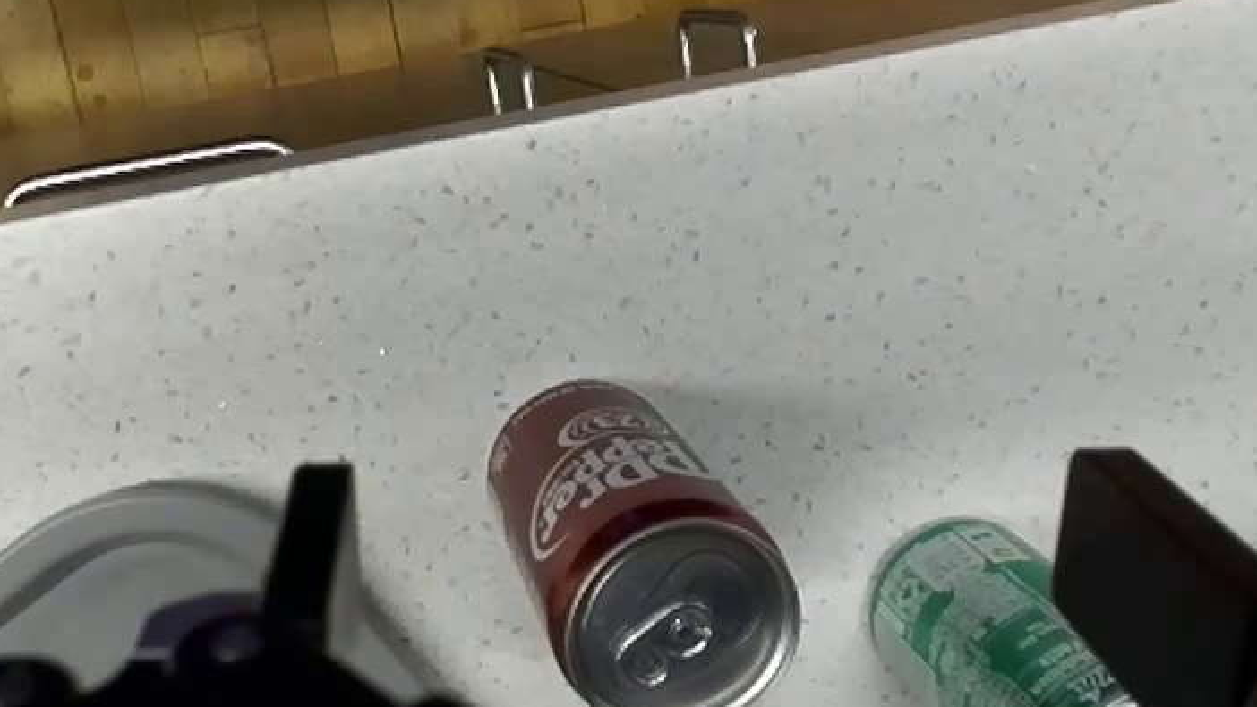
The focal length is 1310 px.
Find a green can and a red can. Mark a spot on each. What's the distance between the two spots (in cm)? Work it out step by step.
Green can: at (980, 647), depth: about 35.2 cm
Red can: at (654, 566), depth: about 28.7 cm
Gap in the image plane: about 10.2 cm
Depth gap = 35.2 - 28.7 = 6.5 cm
Total distance = sqrt(gap in the image plane^2 + depth gap^2) = sqrt(10.2^2 + 6.5^2) = 12.1 cm
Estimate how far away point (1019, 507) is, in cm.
41.5
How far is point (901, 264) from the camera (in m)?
0.387
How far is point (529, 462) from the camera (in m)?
0.346
